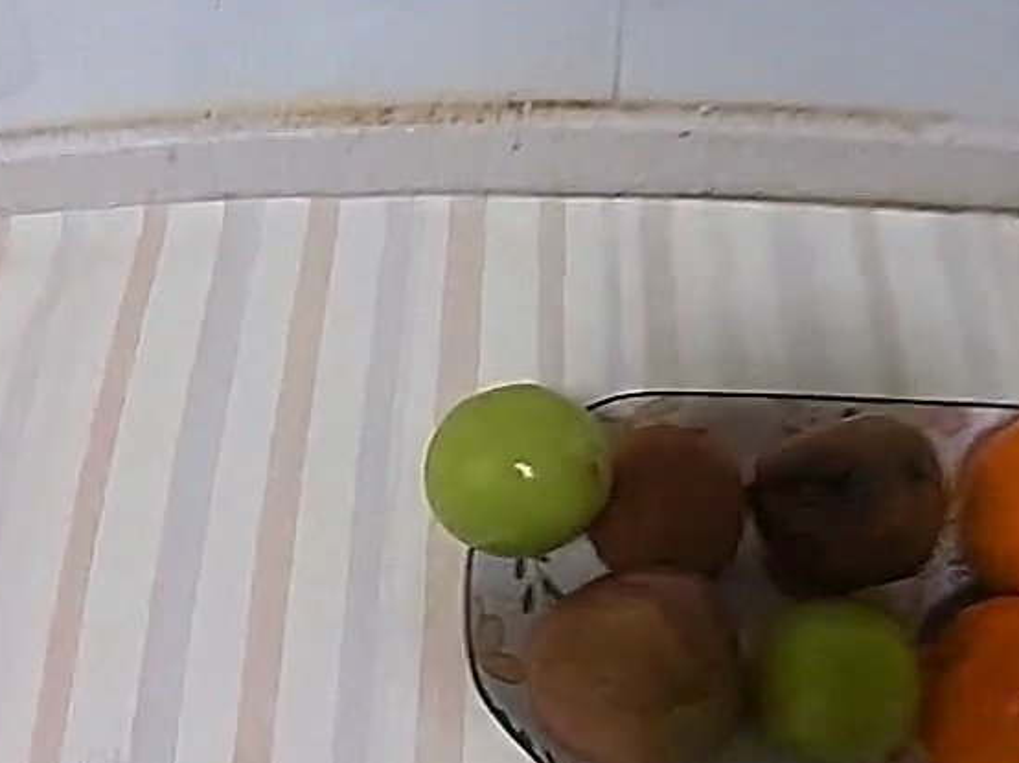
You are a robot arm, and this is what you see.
gripper aperture needed for the green apple near x=515, y=456? Approx. 2.3 in
